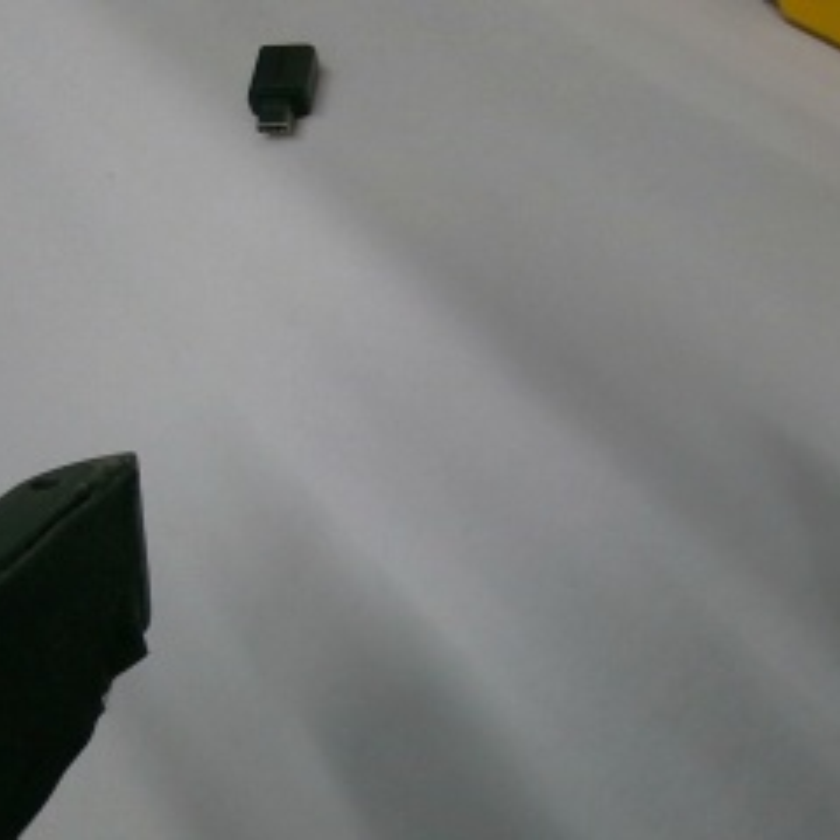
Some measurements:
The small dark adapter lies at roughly 0.181 m from the camera.
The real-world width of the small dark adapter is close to 0.015 m.
